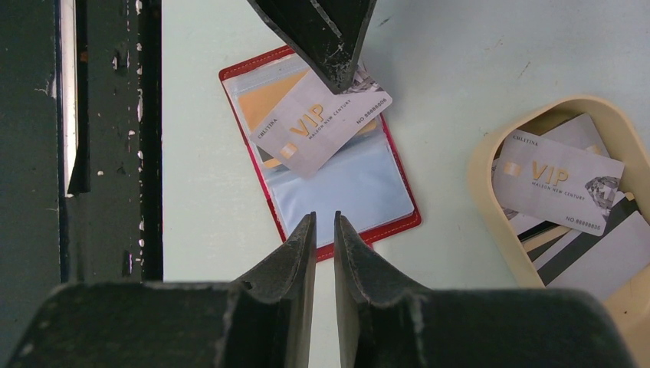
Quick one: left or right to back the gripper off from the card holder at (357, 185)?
left
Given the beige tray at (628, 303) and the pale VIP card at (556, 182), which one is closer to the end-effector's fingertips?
pale VIP card
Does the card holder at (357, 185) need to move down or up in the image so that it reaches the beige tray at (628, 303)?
down
